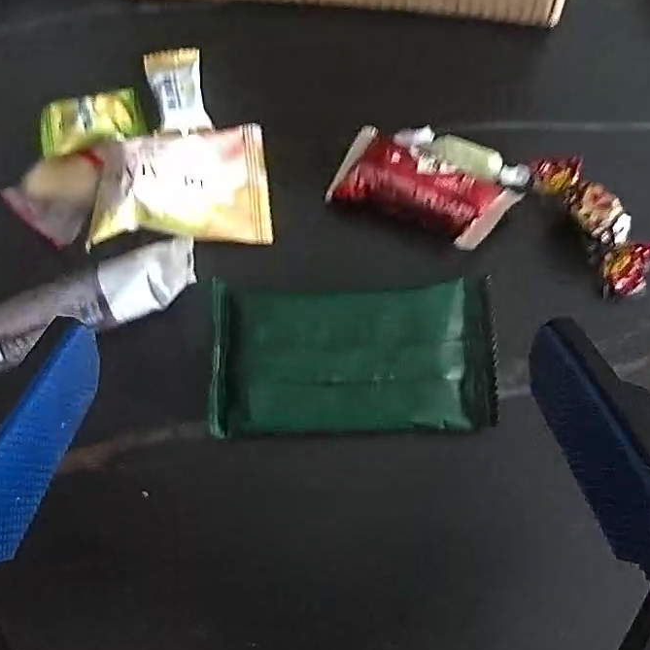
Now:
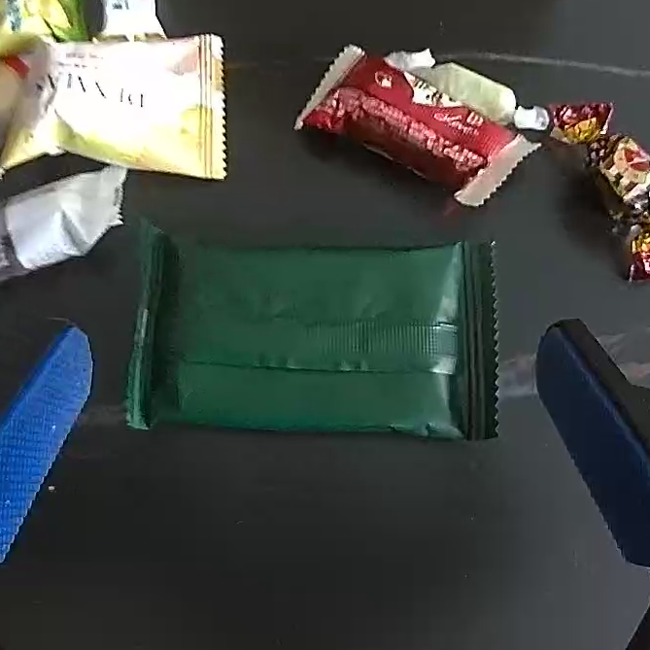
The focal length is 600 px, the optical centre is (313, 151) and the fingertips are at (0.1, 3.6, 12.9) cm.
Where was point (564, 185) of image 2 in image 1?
[546, 225]
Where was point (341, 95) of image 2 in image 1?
[360, 170]
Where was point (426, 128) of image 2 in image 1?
[429, 191]
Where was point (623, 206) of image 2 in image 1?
[593, 239]
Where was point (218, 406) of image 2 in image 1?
[279, 416]
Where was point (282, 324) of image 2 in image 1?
[325, 349]
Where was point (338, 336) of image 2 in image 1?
[369, 355]
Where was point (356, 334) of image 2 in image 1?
[383, 353]
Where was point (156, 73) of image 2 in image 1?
[211, 160]
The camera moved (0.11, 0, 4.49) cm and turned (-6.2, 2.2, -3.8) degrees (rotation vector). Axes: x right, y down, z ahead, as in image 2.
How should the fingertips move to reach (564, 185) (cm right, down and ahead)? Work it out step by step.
In image 1: (546, 225)
Lens distortion: noticeable, but triangulation still works here
Without the rotation = (546, 225) rotated by (6.2, -2.2, 3.8) degrees = (515, 173)
Disparity in x = 515 - 564 = -49 px
Pixels from centre = 515 - 313 = 202 px
Depth = (focal length × move right - pixels from centre × move ahead) / disparity = (600 × 0.11 - 202 × 4.49) / (-49) = (66 - 906.98) / (-49) = -840.98 / (-49) = 17.2 cm
Right of the camera ≈ 7.6 cm
Down from the camera ≈ 1.0 cm
From the fingertips = (right, down, depth) - fingertips = (7.6, 1.0, 17.2) - (0.1, 3.6, 12.9) = (7.5, -2.6, 4.3) cm
Would the fingertips close on that exact spot? no
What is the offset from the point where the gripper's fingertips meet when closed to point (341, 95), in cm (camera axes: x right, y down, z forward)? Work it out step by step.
In image 1: (360, 170)
Lens distortion: too large to triangulate
Estimated depth ≈ 17.0 cm
Right of the camera = (x - centre x) × depth / focal length = (341 - 313) × 17.0 / 600 = 0.8 cm
Down from the camera = (y - centre y) × depth / focal length = (95 - 151) × 17.0 / 600 = -1.6 cm
From the fingertips = (right, down, depth) - fingertips = (0.8, -1.6, 17.0) - (0.1, 3.6, 12.9) = (0.7, -5.2, 4.1) cm
Would the fingertips close on that exact spot? no
